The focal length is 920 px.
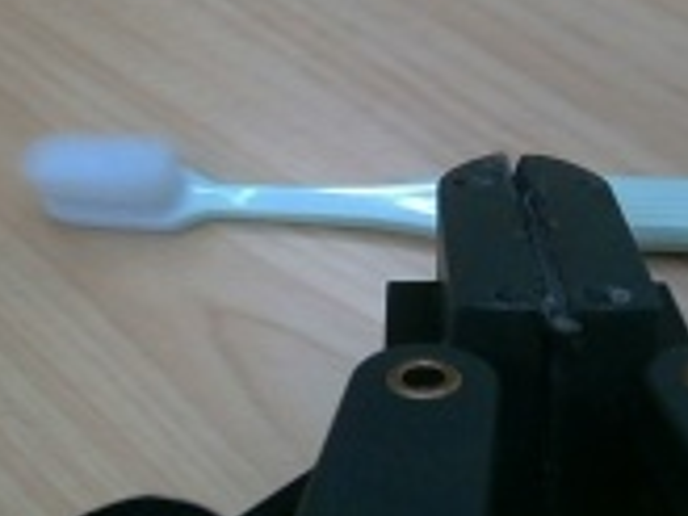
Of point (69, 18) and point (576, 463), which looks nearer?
point (576, 463)

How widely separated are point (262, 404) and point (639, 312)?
8.3cm

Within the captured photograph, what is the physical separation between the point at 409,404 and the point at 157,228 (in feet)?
0.344

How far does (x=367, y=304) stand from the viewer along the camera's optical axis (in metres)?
0.152

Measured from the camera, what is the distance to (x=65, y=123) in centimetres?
18.4

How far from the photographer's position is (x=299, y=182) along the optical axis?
0.546 feet

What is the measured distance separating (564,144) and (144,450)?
0.086 meters

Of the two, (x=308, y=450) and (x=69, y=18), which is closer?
(x=308, y=450)

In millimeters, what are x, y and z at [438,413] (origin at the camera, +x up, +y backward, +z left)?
(-11, -69, -7)

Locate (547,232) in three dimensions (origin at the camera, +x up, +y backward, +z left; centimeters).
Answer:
(0.2, -8.7, -2.0)

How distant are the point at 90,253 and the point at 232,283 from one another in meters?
0.028

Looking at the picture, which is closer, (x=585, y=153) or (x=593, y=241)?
(x=593, y=241)

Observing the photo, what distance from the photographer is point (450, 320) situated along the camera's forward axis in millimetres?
78

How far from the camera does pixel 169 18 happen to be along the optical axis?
0.636 feet

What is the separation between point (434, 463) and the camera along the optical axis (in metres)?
0.063

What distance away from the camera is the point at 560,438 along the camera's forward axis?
7.6 cm

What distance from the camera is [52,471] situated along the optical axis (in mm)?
147

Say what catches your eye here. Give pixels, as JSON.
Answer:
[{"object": "pale-green plastic toothbrush", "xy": [648, 211]}]
